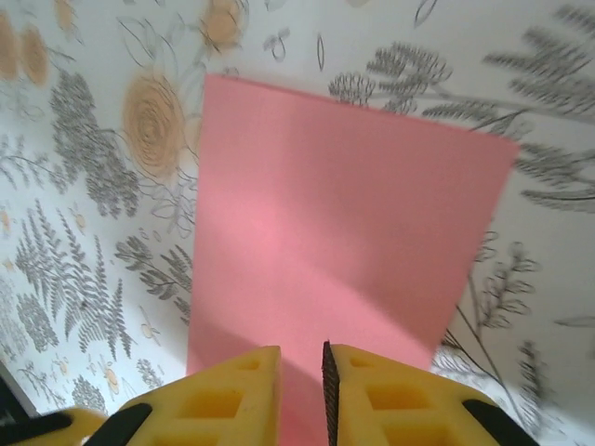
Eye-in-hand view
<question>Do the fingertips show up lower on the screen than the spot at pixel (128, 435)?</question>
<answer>no</answer>
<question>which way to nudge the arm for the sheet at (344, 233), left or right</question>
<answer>right</answer>
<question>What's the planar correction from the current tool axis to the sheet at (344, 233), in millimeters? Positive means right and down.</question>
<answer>(12, -24)</answer>
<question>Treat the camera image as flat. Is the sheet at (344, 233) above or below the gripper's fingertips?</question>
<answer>above</answer>
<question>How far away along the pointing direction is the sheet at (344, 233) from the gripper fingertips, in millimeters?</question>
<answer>26</answer>
